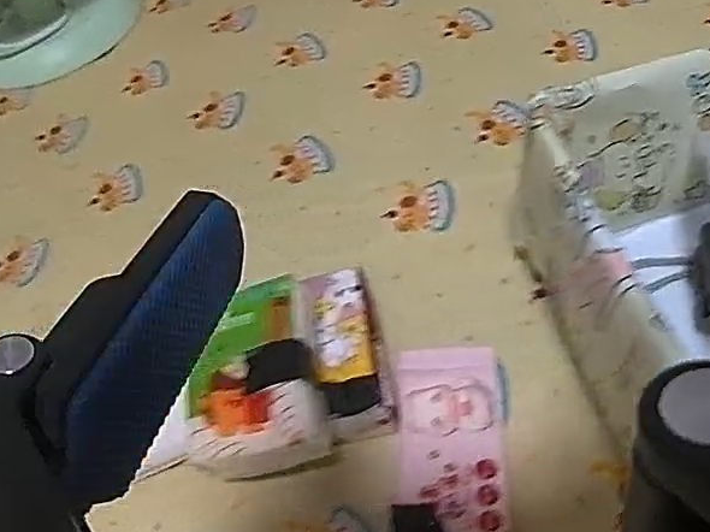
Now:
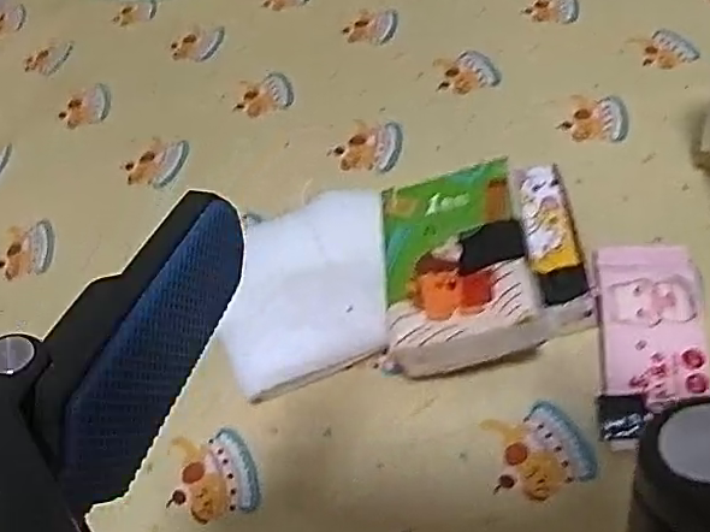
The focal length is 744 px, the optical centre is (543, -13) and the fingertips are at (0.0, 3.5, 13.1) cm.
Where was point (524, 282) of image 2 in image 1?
[300, 402]
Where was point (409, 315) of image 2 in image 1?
[203, 429]
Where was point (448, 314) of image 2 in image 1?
[233, 431]
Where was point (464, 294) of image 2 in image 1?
[247, 412]
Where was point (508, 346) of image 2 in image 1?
[297, 458]
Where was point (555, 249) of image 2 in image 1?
[350, 359]
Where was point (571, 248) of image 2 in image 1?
[366, 358]
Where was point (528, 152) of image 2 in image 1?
[347, 247]
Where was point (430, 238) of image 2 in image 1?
[220, 356]
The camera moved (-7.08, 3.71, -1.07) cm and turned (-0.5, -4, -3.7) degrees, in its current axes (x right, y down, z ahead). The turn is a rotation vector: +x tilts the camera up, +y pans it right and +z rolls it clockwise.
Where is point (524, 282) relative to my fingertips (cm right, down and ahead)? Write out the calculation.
In image 1: (300, 402)
Lens distortion: too large to triangulate
Estimated depth ~ 23.2 cm
Right of the camera ~ -0.6 cm
Down from the camera ~ 9.7 cm
From the fingertips = (right, down, depth) - fingertips = (-0.6, 9.7, 23.2) - (0.0, 3.5, 13.1) = (-0.6, 6.2, 10.1) cm
Would the fingertips close on that exact spot? no
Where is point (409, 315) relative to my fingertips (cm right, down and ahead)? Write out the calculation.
In image 1: (203, 429)
Lens distortion: too large to triangulate
Estimated depth ~ 22.9 cm
Right of the camera ~ -4.5 cm
Down from the camera ~ 11.0 cm
From the fingertips = (right, down, depth) - fingertips = (-4.5, 11.0, 22.9) - (0.0, 3.5, 13.1) = (-4.5, 7.5, 9.8) cm
Would the fingertips close on that exact spot? no
